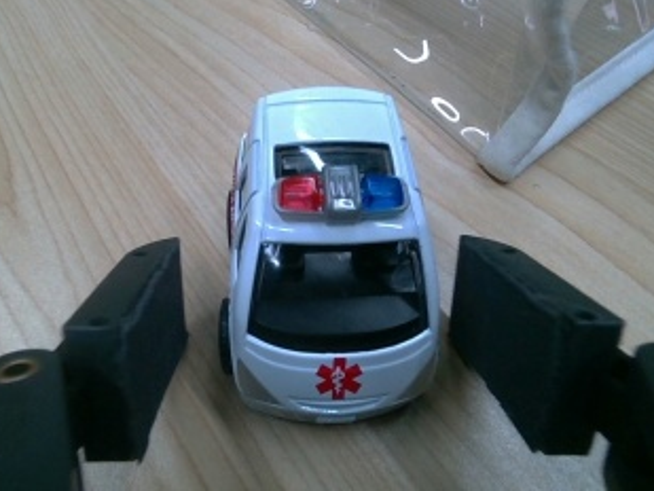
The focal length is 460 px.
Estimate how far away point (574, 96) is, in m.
0.137
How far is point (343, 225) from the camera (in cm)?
8.2
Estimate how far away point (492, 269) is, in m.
0.077
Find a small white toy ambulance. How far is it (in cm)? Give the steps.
Pixel: (329, 312)
Endpoints: (329, 87), (329, 422)
Apparent span = 422 - 87 = 335 px
Real span ~ 6.6 cm
Depth = focal length * real span / apparent span = 460 * 6.6 / 335 = 9.1 cm
